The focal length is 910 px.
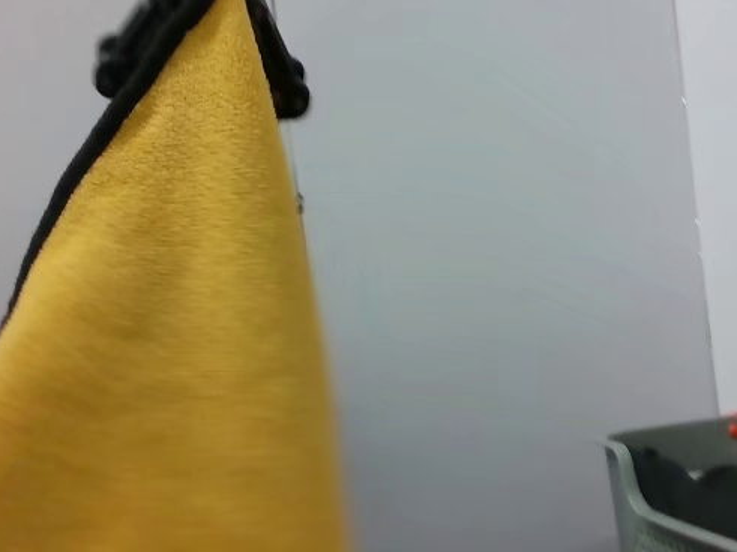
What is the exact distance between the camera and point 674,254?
90.0 centimetres

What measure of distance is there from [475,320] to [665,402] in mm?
215

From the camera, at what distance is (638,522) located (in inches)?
23.50

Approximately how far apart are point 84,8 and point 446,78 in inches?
12.66

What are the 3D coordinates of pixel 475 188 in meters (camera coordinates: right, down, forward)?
(0.101, -0.083, 0.856)

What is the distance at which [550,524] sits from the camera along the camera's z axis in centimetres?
85.3

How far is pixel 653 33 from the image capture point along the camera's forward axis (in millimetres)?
915

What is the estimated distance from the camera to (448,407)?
83.9 cm

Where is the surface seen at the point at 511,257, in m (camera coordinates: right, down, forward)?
(0.136, -0.018, 0.861)

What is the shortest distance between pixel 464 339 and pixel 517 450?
117 millimetres

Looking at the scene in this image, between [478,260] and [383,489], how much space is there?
9.06 inches

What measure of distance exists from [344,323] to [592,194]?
27.7cm

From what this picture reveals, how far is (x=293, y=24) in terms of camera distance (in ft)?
2.729

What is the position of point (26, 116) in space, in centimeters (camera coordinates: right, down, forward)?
(-28.3, -13.2, 78.0)

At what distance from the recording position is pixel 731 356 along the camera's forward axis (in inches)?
35.41

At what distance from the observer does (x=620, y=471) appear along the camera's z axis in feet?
2.043

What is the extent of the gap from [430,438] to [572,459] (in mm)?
145

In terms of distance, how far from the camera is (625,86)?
2.958ft
